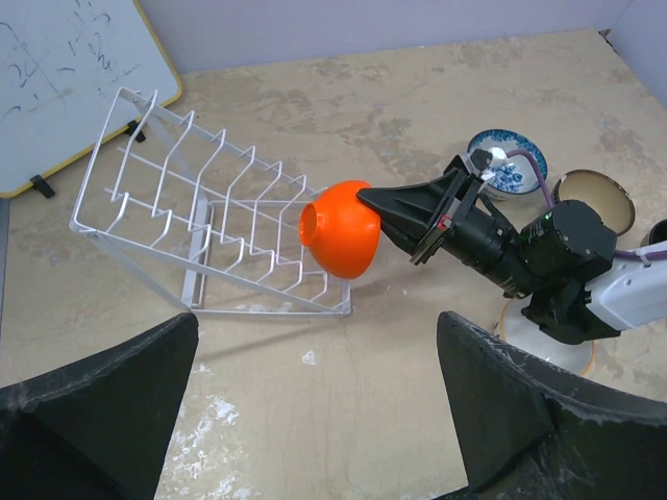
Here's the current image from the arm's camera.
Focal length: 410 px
* **range to the orange bowl seen at (x=339, y=228):** 40.2cm
* **the orange bowl seen at (x=339, y=228) grip opening:** 8.7cm
* **camera depth of the blue-and-white bowl seen at (x=515, y=179):** 61.8cm
